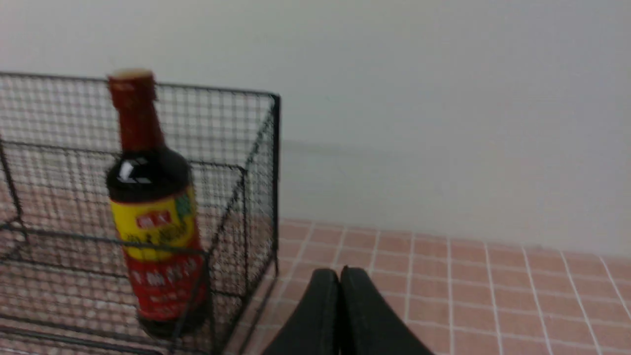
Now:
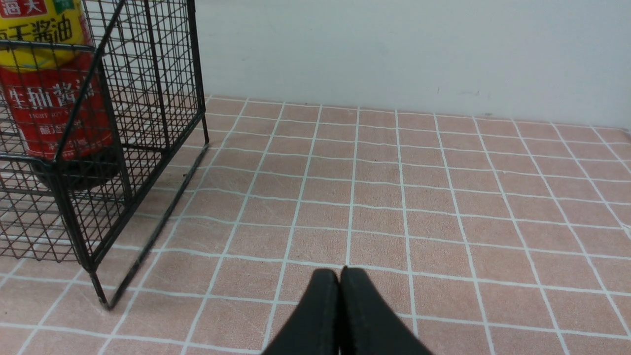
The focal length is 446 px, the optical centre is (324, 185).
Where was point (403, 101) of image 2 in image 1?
[455, 230]
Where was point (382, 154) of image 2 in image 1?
[434, 291]
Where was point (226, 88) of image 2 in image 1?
[296, 212]
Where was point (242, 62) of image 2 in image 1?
[309, 192]
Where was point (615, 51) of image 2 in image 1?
out of view
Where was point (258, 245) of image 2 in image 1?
out of view
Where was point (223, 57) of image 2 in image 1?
[293, 188]
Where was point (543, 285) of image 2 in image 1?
out of view
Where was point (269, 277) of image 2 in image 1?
out of view
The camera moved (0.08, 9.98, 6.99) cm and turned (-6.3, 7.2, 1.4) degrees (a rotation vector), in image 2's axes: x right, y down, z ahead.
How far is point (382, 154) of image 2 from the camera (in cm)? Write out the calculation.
Same point in image 1: (434, 291)
Lens distortion: small
Without the rotation = (434, 291) rotated by (6.3, -7.2, -1.4) degrees = (376, 237)
Parallax in y = 237 - 154 = 83 px
Pixels from centre = 237 - 185 = 52 px
Depth = (focal length × move down - pixels from centre × move ahead) / parallax = (446 × 9.98 - 52 × 6.99) / 83 = (4451.08 - 363.48) / 83 = 4087.6 / 83 = 49.2 cm
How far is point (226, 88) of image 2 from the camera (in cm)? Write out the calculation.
Same point in image 1: (296, 212)
Lens distortion: small
Without the rotation = (296, 212) rotated by (6.3, -7.2, -1.4) degrees = (239, 164)
Parallax in y = 164 - 88 = 76 px
Pixels from centre = 164 - 185 = -21 px
Depth = (focal length × move down - pixels from centre × move ahead) / parallax = (446 × 9.98 - (-21) × 6.99) / 76 = (4451.08 - (-146.79)) / 76 = 4597.87 / 76 = 60.5 cm
